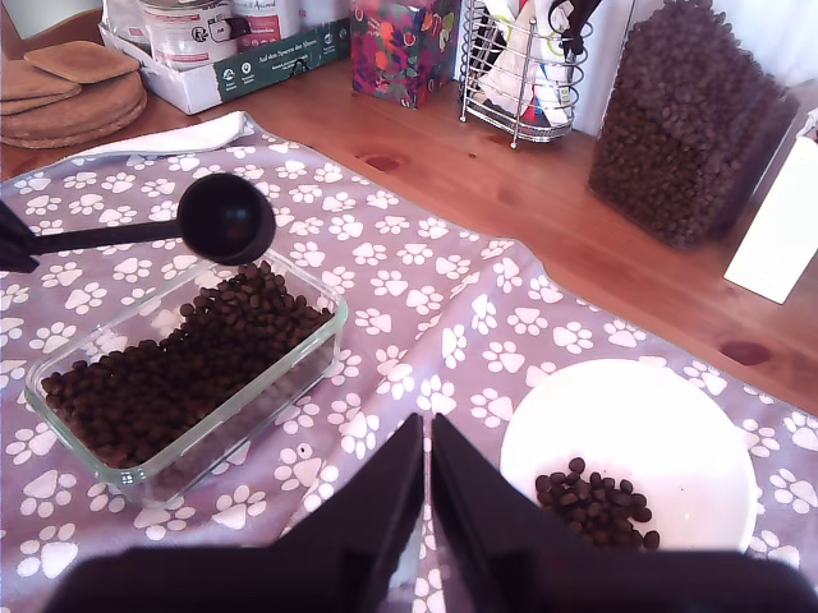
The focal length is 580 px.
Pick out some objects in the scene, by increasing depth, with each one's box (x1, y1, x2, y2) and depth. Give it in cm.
brown kibble piece: [643, 530, 660, 550]; 31.8 cm
brown kibble piece: [633, 507, 652, 522]; 32.6 cm
brown kibble piece: [536, 475, 551, 492]; 33.9 cm
white plate: [500, 360, 755, 552]; 34.2 cm
clear kibble container: [26, 250, 348, 507]; 34.3 cm
white box: [725, 109, 818, 304]; 48.2 cm
clear kibble container: [589, 0, 798, 248]; 50.1 cm
metal wire basket: [460, 0, 588, 148]; 64.3 cm
tin can: [141, 0, 249, 72]; 65.5 cm
colorful floral box: [350, 0, 461, 109]; 69.0 cm
white box: [100, 18, 350, 115]; 69.0 cm

